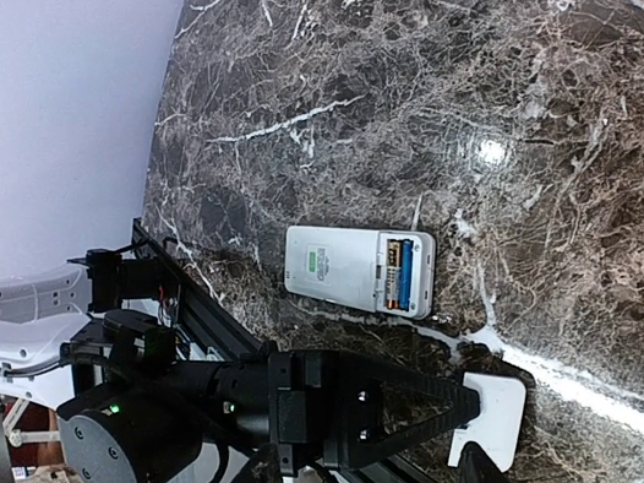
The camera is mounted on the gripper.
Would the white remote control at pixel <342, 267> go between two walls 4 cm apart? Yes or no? No
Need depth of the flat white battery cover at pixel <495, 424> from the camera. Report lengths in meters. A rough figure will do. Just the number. 0.21
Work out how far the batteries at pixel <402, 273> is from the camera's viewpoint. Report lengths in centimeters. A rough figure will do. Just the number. 26
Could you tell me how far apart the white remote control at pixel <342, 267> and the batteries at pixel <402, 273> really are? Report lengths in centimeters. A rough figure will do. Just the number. 5
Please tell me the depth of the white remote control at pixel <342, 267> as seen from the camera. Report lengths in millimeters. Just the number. 295
